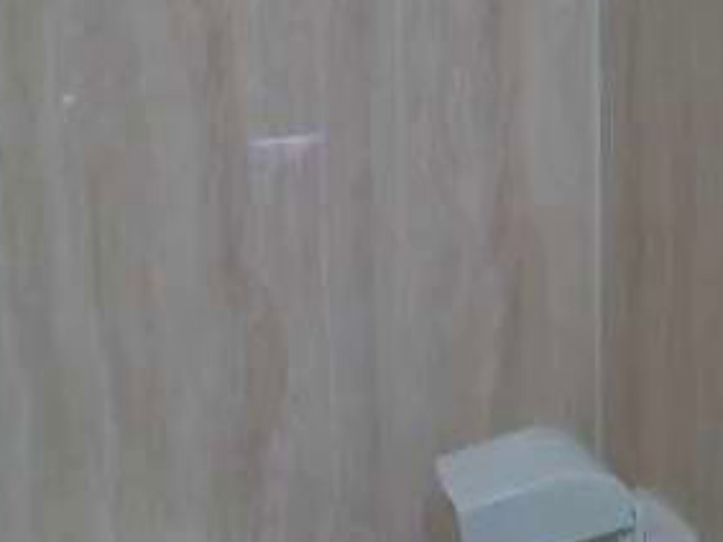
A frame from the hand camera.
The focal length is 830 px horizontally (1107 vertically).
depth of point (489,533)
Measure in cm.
Depth: 52.7 cm.

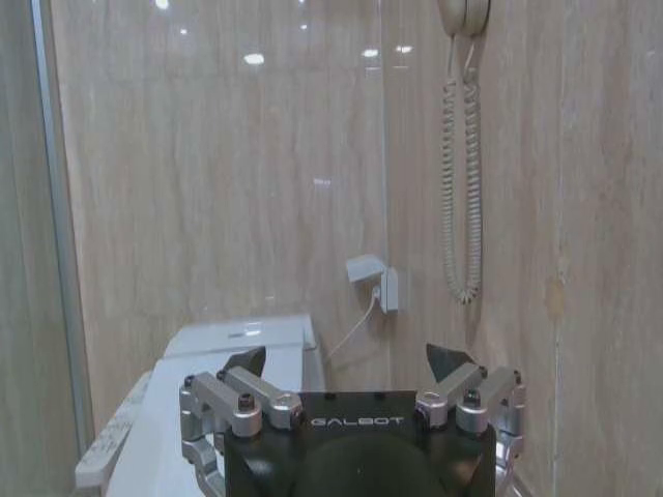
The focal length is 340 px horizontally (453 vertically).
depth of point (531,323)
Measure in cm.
Depth: 39.2 cm.

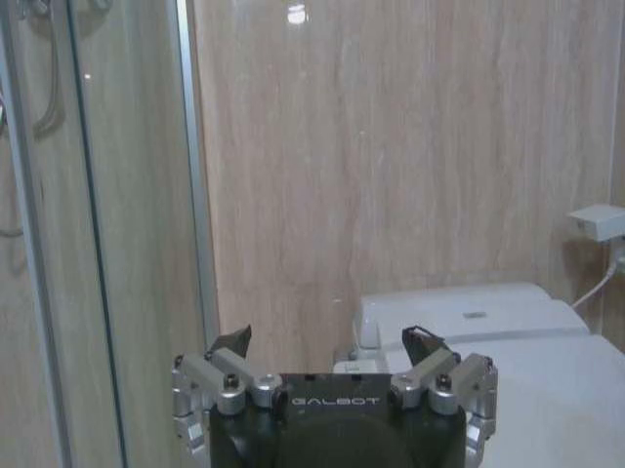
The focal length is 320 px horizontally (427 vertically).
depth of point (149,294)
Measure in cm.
Depth: 67.0 cm.

